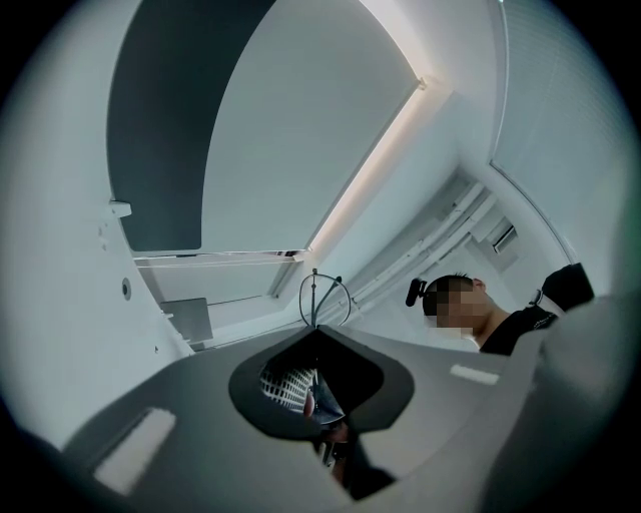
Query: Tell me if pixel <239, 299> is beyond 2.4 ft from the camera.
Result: yes
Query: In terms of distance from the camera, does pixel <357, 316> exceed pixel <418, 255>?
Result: yes
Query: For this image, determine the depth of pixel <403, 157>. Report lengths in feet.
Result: 2.1 ft
